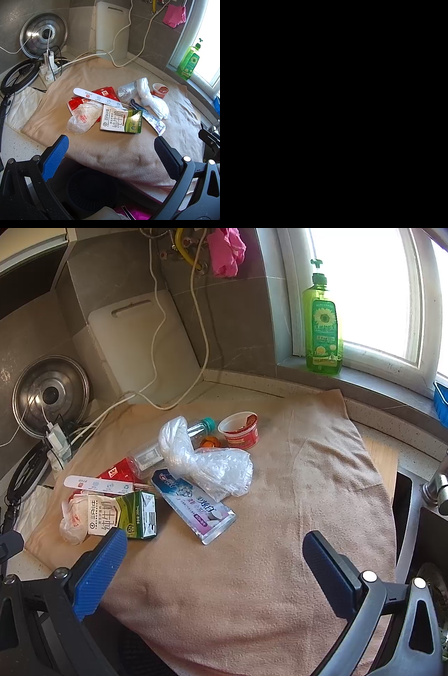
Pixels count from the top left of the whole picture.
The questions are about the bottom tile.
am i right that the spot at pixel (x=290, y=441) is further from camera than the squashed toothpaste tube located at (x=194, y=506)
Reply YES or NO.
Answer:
YES
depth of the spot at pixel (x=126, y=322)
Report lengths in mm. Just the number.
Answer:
471
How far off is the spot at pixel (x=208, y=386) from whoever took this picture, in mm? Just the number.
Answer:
673
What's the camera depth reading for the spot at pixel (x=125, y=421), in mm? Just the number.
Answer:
544
